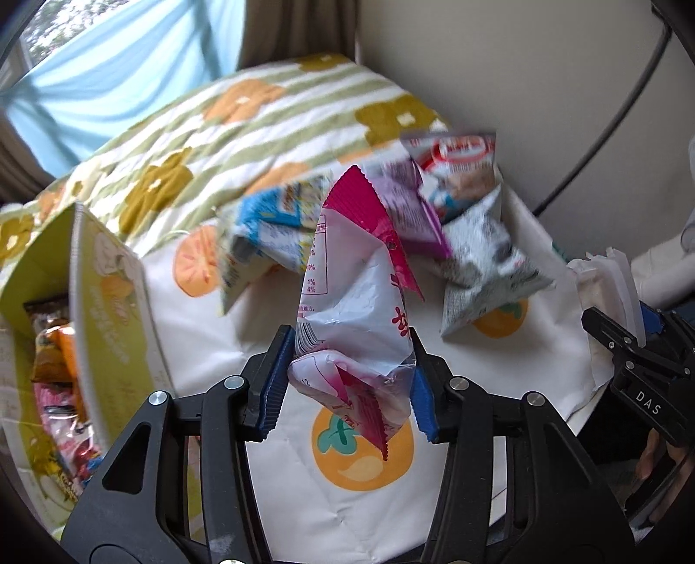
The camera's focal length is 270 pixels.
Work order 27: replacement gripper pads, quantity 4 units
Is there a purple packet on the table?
Yes, a purple packet is lying among the others on the table.

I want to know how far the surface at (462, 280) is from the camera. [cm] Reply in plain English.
23.0 centimeters.

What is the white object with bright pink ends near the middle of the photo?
It is a plastic snack-style packet.

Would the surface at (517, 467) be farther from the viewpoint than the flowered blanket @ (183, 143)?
nope

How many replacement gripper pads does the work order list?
The work order lists 4 units.

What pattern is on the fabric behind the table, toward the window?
It has green and white stripes with large orange and mustard-yellow flowers.

